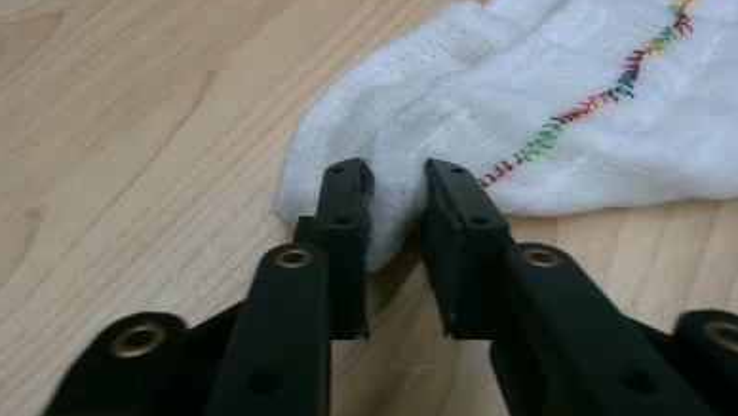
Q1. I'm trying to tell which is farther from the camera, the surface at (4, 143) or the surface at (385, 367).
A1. surface at (4, 143)

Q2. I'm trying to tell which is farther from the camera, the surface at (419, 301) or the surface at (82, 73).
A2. surface at (82, 73)

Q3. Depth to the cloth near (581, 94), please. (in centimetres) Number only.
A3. 10.7

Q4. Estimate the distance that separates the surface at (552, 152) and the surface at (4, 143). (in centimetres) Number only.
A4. 15.8

